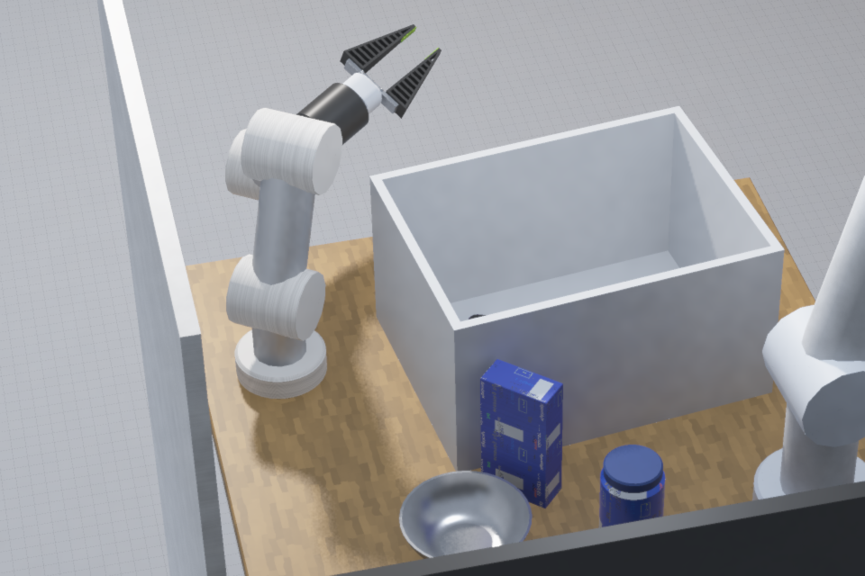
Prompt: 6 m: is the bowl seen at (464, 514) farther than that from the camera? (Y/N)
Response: N

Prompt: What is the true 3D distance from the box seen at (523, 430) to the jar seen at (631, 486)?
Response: 0.15 m

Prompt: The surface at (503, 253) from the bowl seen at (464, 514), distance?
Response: 0.41 m

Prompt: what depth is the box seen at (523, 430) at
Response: 2.84 m

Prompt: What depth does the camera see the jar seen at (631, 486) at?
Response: 2.76 m

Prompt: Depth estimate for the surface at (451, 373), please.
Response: 2.86 m

